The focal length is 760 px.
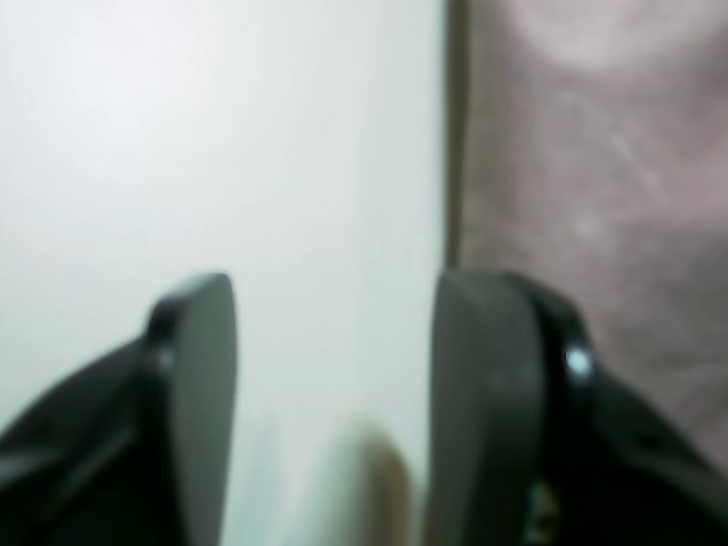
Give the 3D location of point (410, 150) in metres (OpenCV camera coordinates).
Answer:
(0.009, -0.024, 0.157)

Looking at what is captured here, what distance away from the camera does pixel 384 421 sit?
139mm

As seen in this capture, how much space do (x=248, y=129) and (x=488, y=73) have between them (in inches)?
1.93

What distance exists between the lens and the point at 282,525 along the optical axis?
0.421ft

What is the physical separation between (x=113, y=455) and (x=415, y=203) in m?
0.09

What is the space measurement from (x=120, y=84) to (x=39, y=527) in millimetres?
92

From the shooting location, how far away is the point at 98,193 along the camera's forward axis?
134mm

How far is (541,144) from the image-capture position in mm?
152

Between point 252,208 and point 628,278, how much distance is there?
7.3 centimetres

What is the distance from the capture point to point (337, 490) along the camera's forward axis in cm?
13.3

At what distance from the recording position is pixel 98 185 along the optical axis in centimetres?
13.4

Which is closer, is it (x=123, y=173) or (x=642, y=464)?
(x=642, y=464)

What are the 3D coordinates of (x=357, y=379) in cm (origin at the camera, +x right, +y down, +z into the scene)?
(-0.1, 2.0, 14.0)

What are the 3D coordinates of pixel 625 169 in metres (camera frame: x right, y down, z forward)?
(0.052, -0.020, 0.156)

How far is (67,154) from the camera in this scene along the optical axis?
134 mm

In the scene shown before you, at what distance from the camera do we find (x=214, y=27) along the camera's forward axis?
149 mm

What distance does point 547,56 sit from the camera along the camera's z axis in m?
0.16

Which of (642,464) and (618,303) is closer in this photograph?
(642,464)

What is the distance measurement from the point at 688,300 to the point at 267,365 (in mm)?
83
